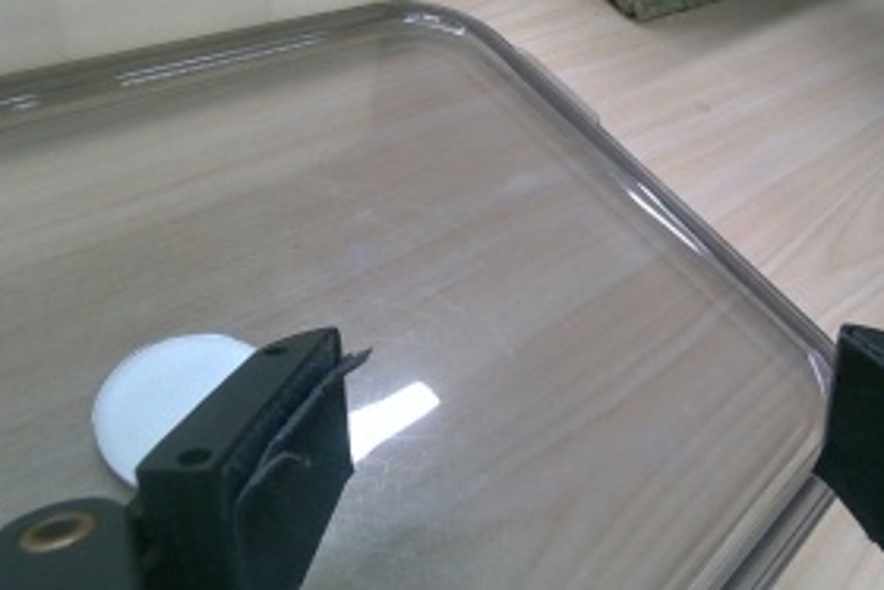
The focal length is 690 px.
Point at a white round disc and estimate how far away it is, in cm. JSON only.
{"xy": [165, 380], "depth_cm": 13.6}
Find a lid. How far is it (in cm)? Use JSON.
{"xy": [273, 181], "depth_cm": 18.1}
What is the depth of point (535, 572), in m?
0.144
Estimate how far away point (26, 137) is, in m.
0.164
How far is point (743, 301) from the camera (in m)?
0.211
